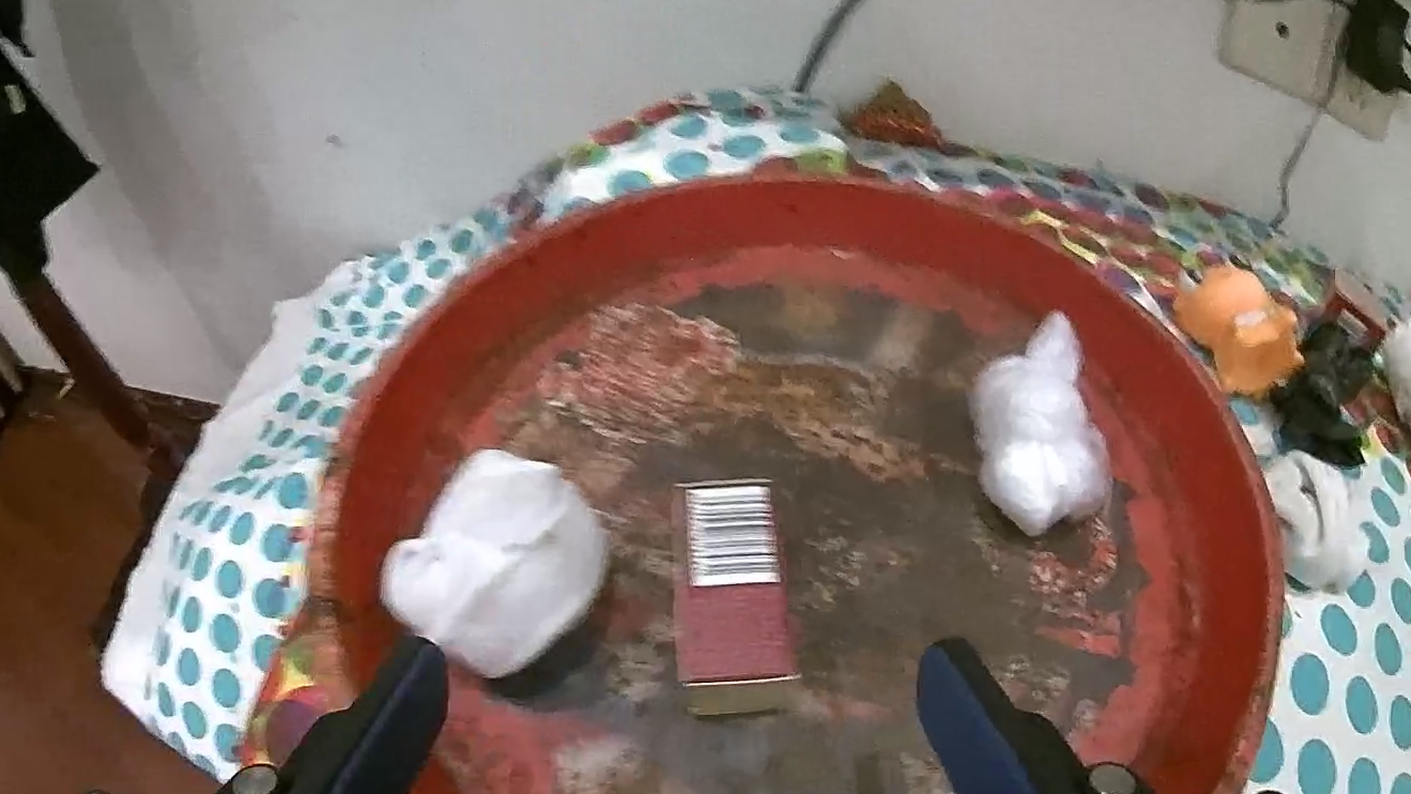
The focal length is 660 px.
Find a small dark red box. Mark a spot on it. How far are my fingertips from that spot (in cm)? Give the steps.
Where the fingertips would meet: pixel (680, 637), depth ≈ 13.1 cm
Small dark red box: pixel (733, 595), depth ≈ 17.0 cm
Ahead = object depth - fingertip depth = 17.0 - 13.1 = 3.9 cm
Right of the fingertips ≈ 1.4 cm
Down from the fingertips ≈ -0.1 cm
Straight-line distance = √(ahead² + right² + down²) = √(3.9² + 1.4² + (-0.1)²) = 4.1 cm
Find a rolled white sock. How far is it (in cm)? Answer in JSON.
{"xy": [503, 562], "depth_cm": 16.4}
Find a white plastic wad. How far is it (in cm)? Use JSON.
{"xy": [1039, 433], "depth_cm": 19.0}
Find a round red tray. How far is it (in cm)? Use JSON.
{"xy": [471, 338], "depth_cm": 26.0}
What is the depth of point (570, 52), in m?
0.419
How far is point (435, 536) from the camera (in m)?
0.174
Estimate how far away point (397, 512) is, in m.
0.217
